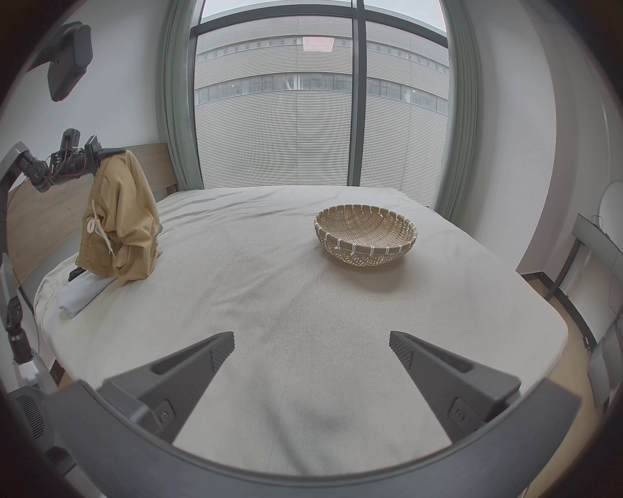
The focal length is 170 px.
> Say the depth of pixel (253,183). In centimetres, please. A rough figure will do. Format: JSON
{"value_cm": 143}
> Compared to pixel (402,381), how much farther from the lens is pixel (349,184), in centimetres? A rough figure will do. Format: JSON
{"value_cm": 124}
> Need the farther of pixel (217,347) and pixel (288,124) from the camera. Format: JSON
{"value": "pixel (288,124)"}
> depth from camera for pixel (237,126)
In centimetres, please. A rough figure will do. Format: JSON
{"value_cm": 118}
